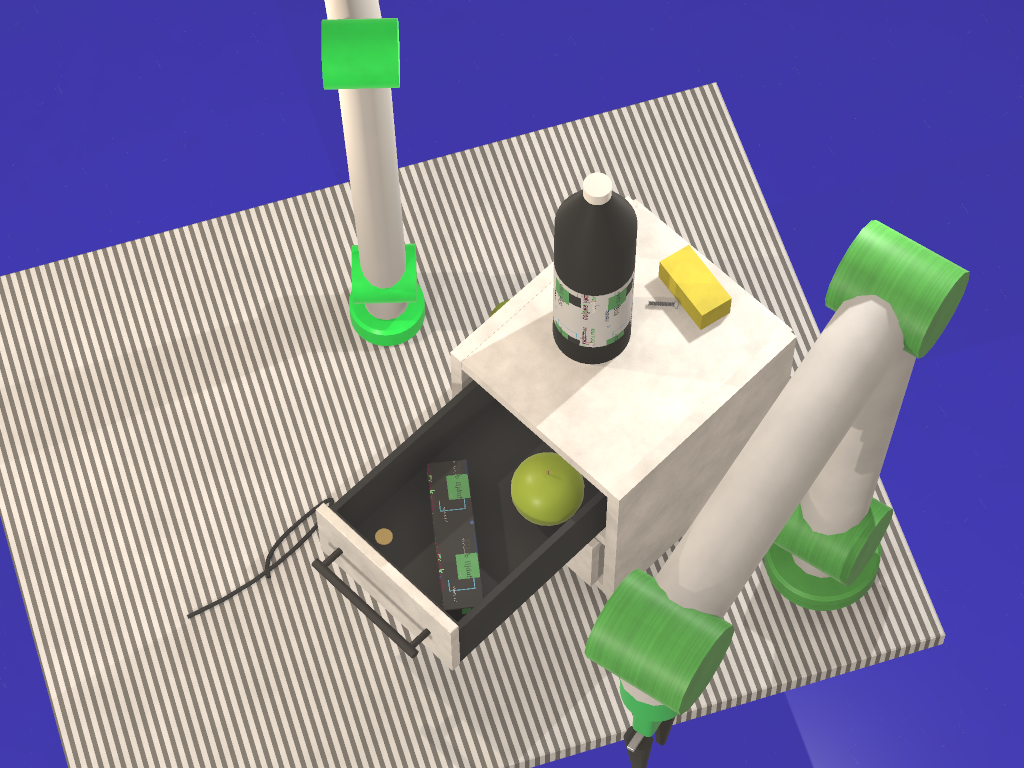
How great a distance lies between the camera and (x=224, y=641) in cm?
369.5

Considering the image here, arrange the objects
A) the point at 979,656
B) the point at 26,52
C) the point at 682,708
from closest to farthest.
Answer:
the point at 682,708
the point at 979,656
the point at 26,52

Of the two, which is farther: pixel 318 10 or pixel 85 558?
pixel 318 10

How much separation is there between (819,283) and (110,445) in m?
1.313

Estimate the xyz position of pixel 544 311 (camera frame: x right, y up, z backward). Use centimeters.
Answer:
(3.7, 8.2, -359.1)

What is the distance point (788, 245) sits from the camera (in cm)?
474.2

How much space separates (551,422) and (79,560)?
0.615 meters

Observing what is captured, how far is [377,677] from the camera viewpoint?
367.4 centimetres

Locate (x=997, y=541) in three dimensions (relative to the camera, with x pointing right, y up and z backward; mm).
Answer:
(686, -223, -4515)

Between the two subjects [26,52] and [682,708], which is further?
[26,52]

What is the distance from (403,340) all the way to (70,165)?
1.117 m

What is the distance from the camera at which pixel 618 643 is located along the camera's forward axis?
123.03 inches

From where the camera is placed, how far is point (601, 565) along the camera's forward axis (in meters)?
3.690

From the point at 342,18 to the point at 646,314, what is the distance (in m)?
0.581

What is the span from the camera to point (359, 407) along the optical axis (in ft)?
12.591

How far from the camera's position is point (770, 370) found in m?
3.585

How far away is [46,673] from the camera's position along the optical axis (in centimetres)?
367.7
